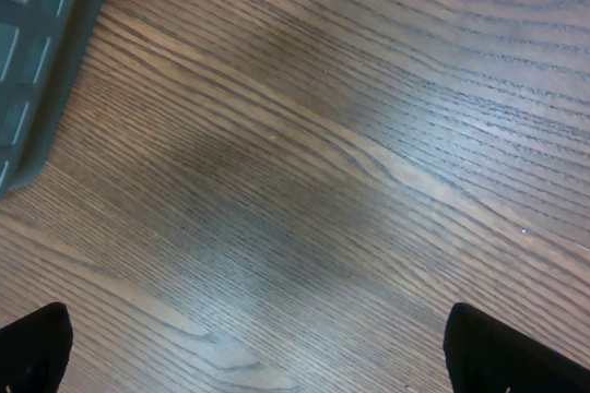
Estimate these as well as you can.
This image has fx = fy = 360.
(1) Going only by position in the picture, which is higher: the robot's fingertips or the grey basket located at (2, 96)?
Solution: The grey basket located at (2, 96) is higher in the picture.
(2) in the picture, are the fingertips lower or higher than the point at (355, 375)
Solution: The fingertips are higher in the picture.
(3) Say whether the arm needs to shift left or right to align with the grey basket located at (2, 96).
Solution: Measured against the claw, the grey basket located at (2, 96) lies left.
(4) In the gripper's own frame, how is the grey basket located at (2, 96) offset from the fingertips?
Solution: In the tool frame, the offset from the fingertips to the grey basket located at (2, 96) is 118 millimetres to the left, 42 millimetres up and 99 millimetres forward.
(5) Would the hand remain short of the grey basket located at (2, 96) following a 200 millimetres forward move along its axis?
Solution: No
